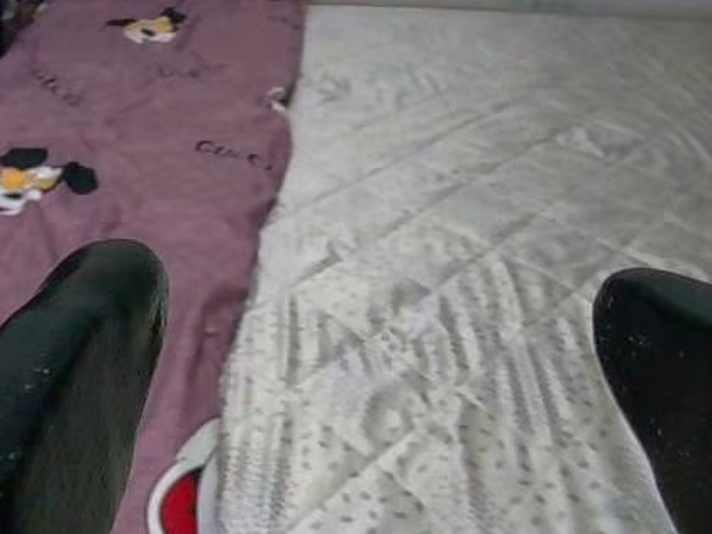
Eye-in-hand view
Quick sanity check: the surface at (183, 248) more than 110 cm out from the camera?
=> nope
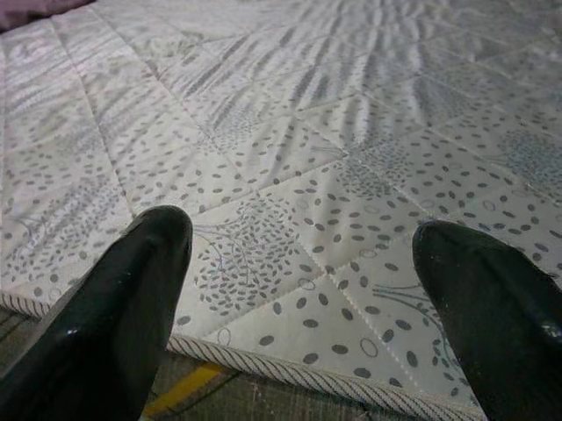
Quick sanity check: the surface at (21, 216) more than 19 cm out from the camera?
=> yep
